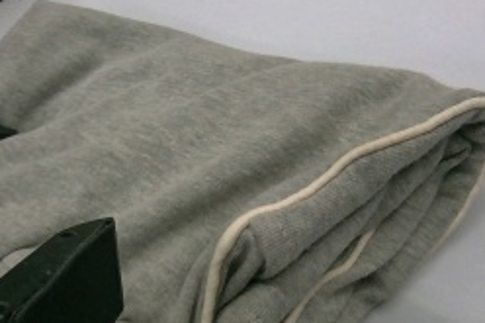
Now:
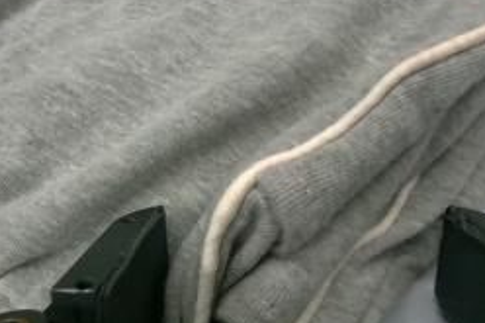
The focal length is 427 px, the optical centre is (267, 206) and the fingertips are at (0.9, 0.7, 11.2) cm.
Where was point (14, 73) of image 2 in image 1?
[69, 139]
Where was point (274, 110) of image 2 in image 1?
[267, 176]
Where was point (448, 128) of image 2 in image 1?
[393, 195]
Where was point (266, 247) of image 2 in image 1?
[253, 272]
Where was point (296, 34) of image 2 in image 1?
[286, 121]
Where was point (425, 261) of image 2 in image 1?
[379, 296]
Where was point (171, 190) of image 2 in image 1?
[187, 232]
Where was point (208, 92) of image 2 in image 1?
[218, 163]
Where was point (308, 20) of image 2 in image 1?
[295, 111]
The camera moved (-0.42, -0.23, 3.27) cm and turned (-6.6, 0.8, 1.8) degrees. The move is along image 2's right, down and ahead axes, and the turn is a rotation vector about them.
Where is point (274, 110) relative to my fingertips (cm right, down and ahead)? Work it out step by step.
Match in image 1: (267, 176)
Lens distortion: small
Without the rotation = (267, 176) rotated by (6.6, -0.8, -1.8) degrees = (259, 126)
Shift in y = 126 - 110 = 16 px
Pixels from centre = 126 - 206 = -80 px
Depth = (focal length * move down - pixels from centre * move ahead) / shift = (427 * (-0.23) - (-80) * 3.27) / 16 = (-98.21 - (-261.6)) / 16 = 163.39 / 16 = 10.2 cm
Right of the camera = (x - centre x) * depth / focal length = (274 - 267) * 10.2 / 427 = 0.2 cm
Down from the camera = (y - centre y) * depth / focal length = (110 - 206) * 10.2 / 427 = -2.3 cm
Offset = (right, down, depth) - fingertips = (0.2, -2.3, 10.2) - (0.9, 0.7, 11.2) = (-0.7, -3.0, -1.0) cm
Between the fingers? no
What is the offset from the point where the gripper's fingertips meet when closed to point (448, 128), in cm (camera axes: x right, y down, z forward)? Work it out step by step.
Match in image 1: (393, 195)
Lens distortion: small
Without the rotation = (393, 195) rotated by (6.6, -0.8, -1.8) degrees = (387, 142)
Shift in x = 387 - 448 = -61 px
Pixels from centre = 387 - 267 = 120 px
Depth = (focal length * move right - pixels from centre * move ahead) / shift = (427 * (-0.42) - 120 * 3.27) / (-61) = (-179.34 - 392.4) / (-61) = -571.74 / (-61) = 9.4 cm
Right of the camera = (x - centre x) * depth / focal length = (448 - 267) * 9.4 / 427 = 4.0 cm
Down from the camera = (y - centre y) * depth / focal length = (128 - 206) * 9.4 / 427 = -1.7 cm
Offset = (right, down, depth) - fingertips = (4.0, -1.7, 9.4) - (0.9, 0.7, 11.2) = (3.1, -2.4, -1.8) cm
Between the fingers? no
